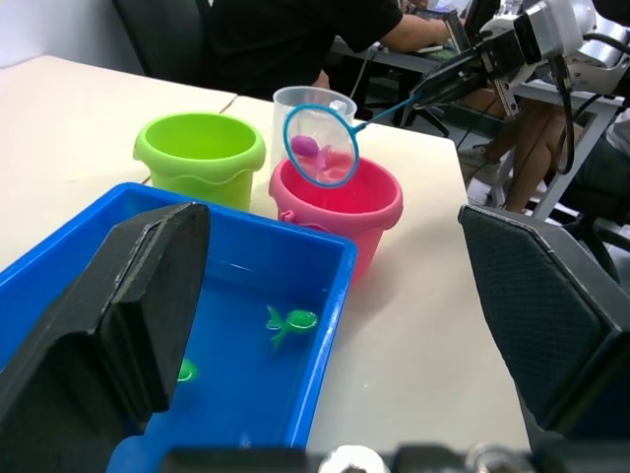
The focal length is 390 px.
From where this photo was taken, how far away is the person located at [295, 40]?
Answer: Approx. 94.9 centimetres.
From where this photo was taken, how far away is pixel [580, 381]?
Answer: Approx. 6.1 centimetres.
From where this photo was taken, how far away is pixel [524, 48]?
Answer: Approx. 33.1 centimetres.
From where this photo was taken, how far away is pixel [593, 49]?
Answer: Approx. 35.5 centimetres.
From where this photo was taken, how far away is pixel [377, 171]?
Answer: Approx. 36.1 centimetres.
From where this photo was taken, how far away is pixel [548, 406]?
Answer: Approx. 6.7 centimetres.
